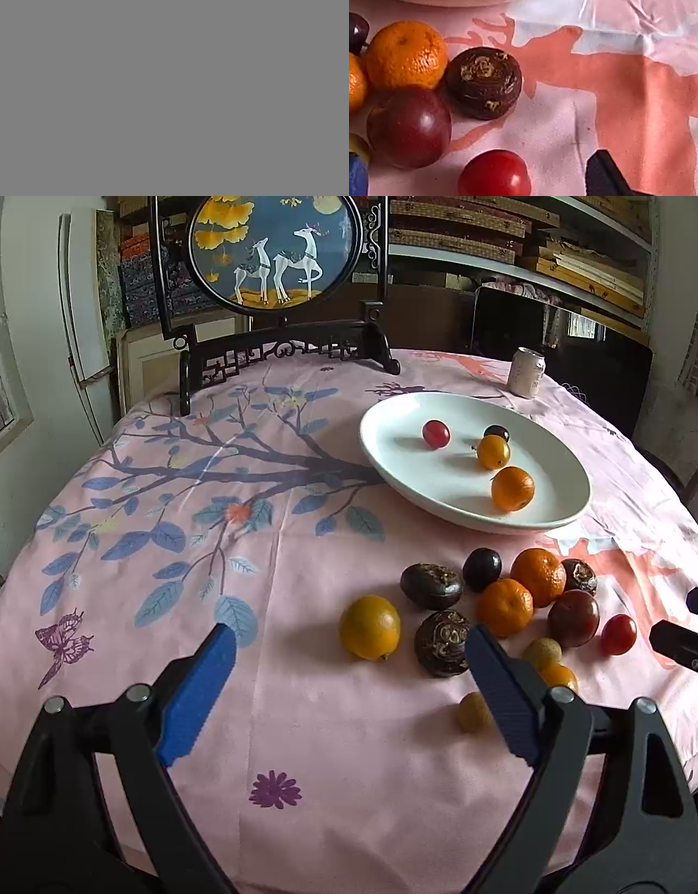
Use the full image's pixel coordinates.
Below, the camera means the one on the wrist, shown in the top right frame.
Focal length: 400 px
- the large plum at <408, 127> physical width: 0.041 metres.
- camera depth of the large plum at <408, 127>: 0.175 metres.
